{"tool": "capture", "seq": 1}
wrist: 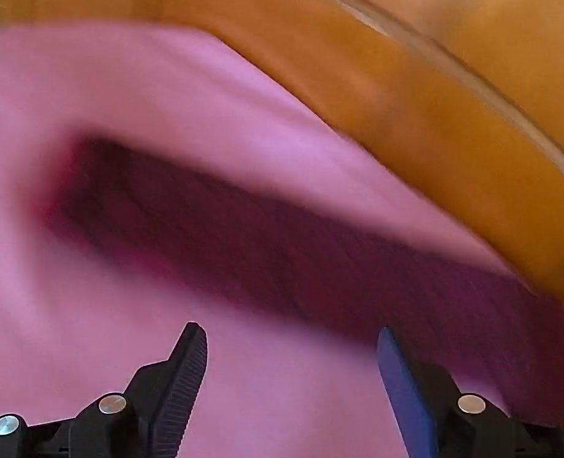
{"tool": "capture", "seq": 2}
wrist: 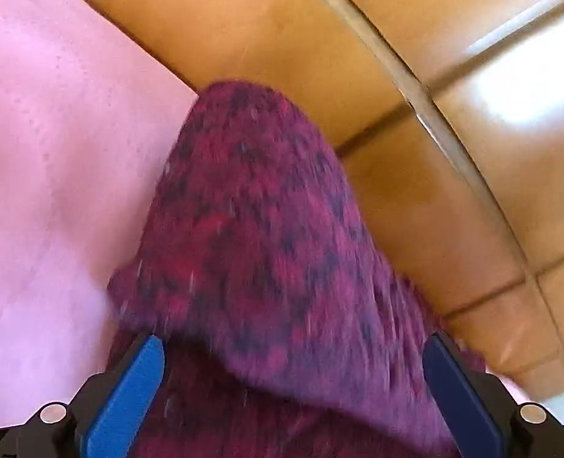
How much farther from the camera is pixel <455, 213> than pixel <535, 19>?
Approximately 18.8 cm.
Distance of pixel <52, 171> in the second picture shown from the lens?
I'd say 17.1 cm.
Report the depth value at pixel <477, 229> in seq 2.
Depth: 50.8 cm.
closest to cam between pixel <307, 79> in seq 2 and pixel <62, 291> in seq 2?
It looks like pixel <62, 291> in seq 2 is nearer.
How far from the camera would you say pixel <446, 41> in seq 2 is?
The depth is 34.9 cm.
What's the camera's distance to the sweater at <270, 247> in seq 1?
About 28.3 cm from the camera.
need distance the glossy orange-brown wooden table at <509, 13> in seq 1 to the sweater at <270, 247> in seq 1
About 32.3 cm.
